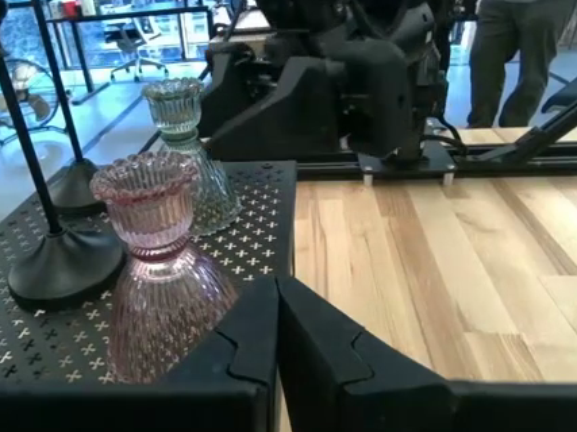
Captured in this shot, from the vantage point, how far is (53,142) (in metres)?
3.243

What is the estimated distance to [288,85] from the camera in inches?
9.64

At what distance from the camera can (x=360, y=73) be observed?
245 mm

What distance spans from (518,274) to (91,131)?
3.527 metres

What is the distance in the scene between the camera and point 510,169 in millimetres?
650

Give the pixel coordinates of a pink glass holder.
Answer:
[150, 250]

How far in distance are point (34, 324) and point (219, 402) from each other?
0.230m

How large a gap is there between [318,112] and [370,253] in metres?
0.284

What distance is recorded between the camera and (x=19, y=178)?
2.711 meters

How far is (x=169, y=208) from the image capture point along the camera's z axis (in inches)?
6.04

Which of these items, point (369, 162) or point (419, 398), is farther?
point (369, 162)

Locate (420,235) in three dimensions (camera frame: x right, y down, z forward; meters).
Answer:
(0.153, 0.023, 0.533)

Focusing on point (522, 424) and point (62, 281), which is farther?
point (62, 281)

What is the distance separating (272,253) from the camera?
27.1 cm

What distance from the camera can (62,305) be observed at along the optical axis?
227mm

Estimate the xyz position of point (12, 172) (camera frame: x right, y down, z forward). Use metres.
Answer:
(-1.895, -0.304, 2.803)

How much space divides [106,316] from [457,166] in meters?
0.557

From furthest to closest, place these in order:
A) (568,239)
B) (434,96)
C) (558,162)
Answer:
1. (558,162)
2. (434,96)
3. (568,239)
